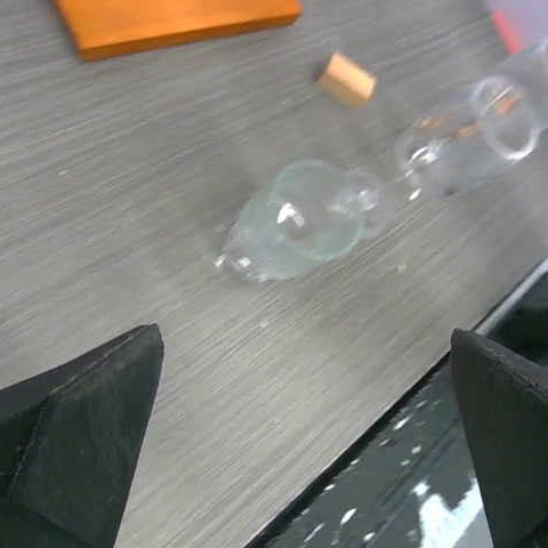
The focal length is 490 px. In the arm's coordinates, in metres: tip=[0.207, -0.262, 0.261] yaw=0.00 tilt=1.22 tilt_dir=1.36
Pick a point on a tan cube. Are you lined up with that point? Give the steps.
Tan cube: at (347, 80)
Spot straight below the gripper: (141, 386)
Gap right in the image ≈ 0.156 m
Gap up in the image ≈ 0.292 m
Image right, in the arm's axes = (cos(yaw), sin(yaw)) = (cos(0.00), sin(0.00)) = (1.000, 0.000)
Image up, in the arm's axes = (-sin(yaw), cos(yaw)) = (0.000, 1.000)
Move = gap right × image right + gap up × image up = 0.156 × (1.000, 0.000) + 0.292 × (0.000, 1.000) = (0.156, 0.292) m
New position = tip + move = (0.207, -0.262) + (0.156, 0.292) = (0.363, 0.030) m
Length of the move = √(0.156² + 0.292²) = 0.331 m
Lined up (within 0.02 m)? 0.331 ≥ 0.02, so no
